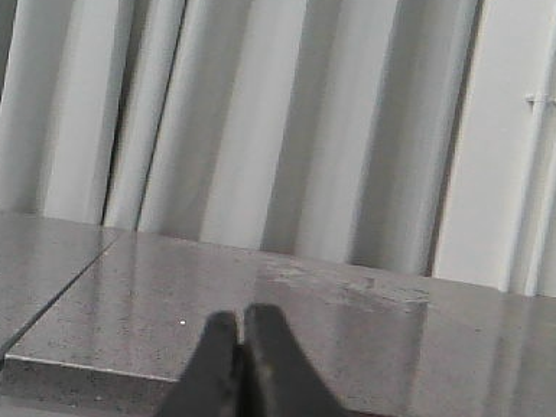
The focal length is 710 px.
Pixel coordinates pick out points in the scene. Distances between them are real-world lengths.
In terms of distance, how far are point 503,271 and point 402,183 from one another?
0.769 ft

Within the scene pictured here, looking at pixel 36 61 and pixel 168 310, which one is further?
pixel 36 61

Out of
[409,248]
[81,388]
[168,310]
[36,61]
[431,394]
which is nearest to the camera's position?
[81,388]

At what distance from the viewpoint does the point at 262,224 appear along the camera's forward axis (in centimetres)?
129.2

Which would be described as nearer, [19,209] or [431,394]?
[431,394]

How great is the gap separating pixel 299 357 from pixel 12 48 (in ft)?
4.09

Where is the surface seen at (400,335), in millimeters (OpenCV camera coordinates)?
(154, 160, 921)

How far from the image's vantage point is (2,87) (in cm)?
126.1

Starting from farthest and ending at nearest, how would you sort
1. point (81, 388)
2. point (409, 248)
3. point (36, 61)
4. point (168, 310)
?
point (409, 248) > point (36, 61) > point (168, 310) > point (81, 388)

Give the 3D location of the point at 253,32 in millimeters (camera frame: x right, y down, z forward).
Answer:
(-44, -318, 1268)

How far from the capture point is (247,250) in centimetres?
126.0

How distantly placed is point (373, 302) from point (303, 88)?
0.42 meters

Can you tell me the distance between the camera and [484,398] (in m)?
0.75

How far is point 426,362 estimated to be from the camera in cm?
83.6

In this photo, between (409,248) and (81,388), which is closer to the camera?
(81,388)

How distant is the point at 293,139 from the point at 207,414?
3.992 ft

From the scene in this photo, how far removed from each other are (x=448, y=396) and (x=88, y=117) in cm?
78.8

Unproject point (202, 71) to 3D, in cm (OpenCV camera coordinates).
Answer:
(-13.3, -24.4, 124.6)

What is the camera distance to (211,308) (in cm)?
89.4

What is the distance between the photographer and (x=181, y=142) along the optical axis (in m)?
1.26

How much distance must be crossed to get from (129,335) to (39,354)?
110mm

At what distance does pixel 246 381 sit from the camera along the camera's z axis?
0.09 m

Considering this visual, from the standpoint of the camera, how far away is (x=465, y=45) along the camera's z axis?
4.172 ft
